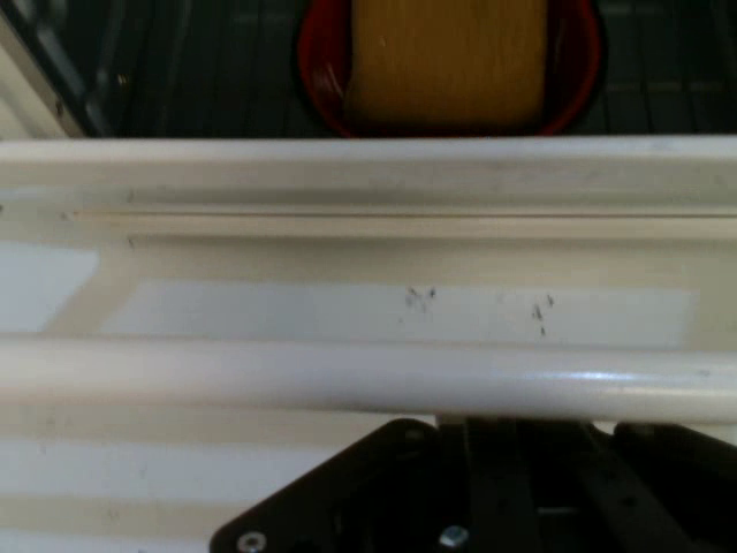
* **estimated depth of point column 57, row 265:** 42.8 centimetres
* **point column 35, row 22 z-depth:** 33.4 centimetres
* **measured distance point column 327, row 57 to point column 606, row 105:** 17.8 centimetres
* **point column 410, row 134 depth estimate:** 37.9 centimetres
